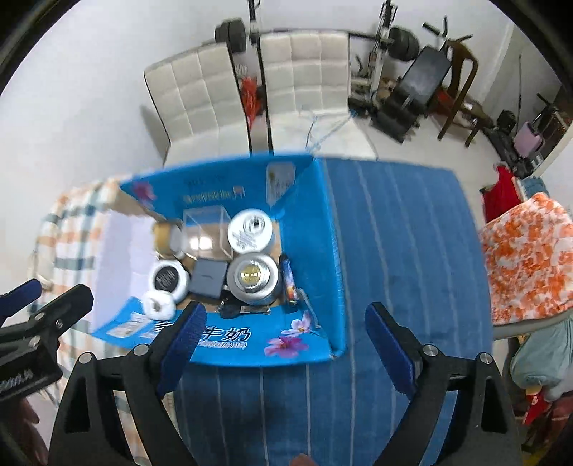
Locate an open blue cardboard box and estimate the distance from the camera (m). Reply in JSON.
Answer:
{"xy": [315, 229], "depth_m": 0.260}

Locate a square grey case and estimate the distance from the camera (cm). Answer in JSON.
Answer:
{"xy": [208, 278], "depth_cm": 30.6}

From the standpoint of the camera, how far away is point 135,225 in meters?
0.323

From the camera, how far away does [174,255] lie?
1.021 feet

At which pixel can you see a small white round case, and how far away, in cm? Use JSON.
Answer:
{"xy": [158, 305], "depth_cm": 26.9}

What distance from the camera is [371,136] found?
1.404 meters

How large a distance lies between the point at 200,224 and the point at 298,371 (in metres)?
0.283

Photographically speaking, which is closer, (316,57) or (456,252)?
(456,252)

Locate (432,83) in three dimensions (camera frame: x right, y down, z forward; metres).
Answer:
(1.095, -1.180, 1.013)

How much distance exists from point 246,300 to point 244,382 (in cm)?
13.4

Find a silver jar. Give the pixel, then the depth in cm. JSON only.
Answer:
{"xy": [253, 276], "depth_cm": 27.2}

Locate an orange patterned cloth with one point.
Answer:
(526,258)

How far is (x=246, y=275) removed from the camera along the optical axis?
0.898 ft

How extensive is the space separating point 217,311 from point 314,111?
971 millimetres

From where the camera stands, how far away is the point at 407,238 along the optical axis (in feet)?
1.118

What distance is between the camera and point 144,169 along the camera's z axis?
0.945 metres

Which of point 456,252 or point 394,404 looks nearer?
point 394,404

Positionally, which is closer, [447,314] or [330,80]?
[447,314]

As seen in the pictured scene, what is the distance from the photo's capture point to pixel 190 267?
1.120 feet

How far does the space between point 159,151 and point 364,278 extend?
1253mm

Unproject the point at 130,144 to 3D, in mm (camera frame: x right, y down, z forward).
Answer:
(-737, -473, 791)

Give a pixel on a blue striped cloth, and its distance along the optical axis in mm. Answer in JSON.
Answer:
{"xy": [405, 233], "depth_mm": 345}

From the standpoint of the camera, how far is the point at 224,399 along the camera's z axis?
10.35 inches
